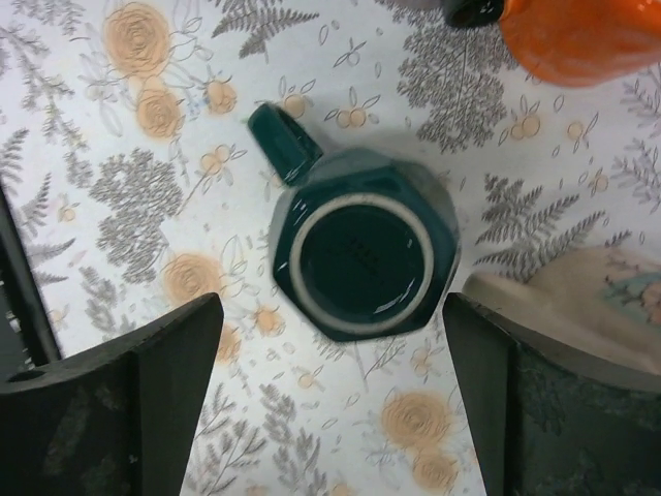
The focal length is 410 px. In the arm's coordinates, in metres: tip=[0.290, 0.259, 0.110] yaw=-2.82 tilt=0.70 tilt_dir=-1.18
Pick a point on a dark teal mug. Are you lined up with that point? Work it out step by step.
Dark teal mug: at (364, 233)
Where the gripper would land if lowered vertically: (329, 305)
Error right in the image ≈ 0.013 m
Error up in the image ≈ 0.028 m
Image right, in the arm's axes = (cos(yaw), sin(yaw)) = (cos(-2.82), sin(-2.82)) = (-0.949, -0.316)
Image up, in the arm's axes = (-sin(yaw), cos(yaw)) = (0.316, -0.949)
Move = error right × image right + error up × image up = 0.013 × (-0.949, -0.316) + 0.028 × (0.316, -0.949) = (-0.003, -0.031) m
Goal = tip + move = (0.290, 0.259) + (-0.003, -0.031) = (0.287, 0.228) m
Length of the move = √((-0.003)² + (-0.031)²) = 0.031 m
Lined up (within 0.02 m)? 0.031 ≥ 0.02, so no
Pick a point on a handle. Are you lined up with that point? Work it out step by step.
Handle: at (292, 152)
Where the gripper would land if lowered vertically: (329, 305)
Error right in the image ≈ -0.016 m
Error up in the image ≈ 0.057 m
Image right, in the arm's axes = (cos(yaw), sin(yaw)) = (cos(-2.82), sin(-2.82)) = (-0.949, -0.316)
Image up, in the arm's axes = (-sin(yaw), cos(yaw)) = (0.316, -0.949)
Move = error right × image right + error up × image up = -0.016 × (-0.949, -0.316) + 0.057 × (0.316, -0.949) = (0.033, -0.049) m
Goal = tip + move = (0.290, 0.259) + (0.033, -0.049) = (0.323, 0.210) m
Length of the move = √(0.033² + (-0.049)²) = 0.059 m
Lined up (within 0.02 m)? 0.059 ≥ 0.02, so no
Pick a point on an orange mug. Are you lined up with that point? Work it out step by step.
Orange mug: at (570, 41)
Where the gripper would land if lowered vertically: (329, 305)
Error right in the image ≈ 0.101 m
Error up in the image ≈ 0.103 m
Image right, in the arm's axes = (cos(yaw), sin(yaw)) = (cos(-2.82), sin(-2.82)) = (-0.949, -0.316)
Image up, in the arm's axes = (-sin(yaw), cos(yaw)) = (0.316, -0.949)
Move = error right × image right + error up × image up = 0.101 × (-0.949, -0.316) + 0.103 × (0.316, -0.949) = (-0.063, -0.130) m
Goal = tip + move = (0.290, 0.259) + (-0.063, -0.130) = (0.227, 0.129) m
Length of the move = √((-0.063)² + (-0.130)²) = 0.144 m
Lined up (within 0.02 m)? 0.144 ≥ 0.02, so no
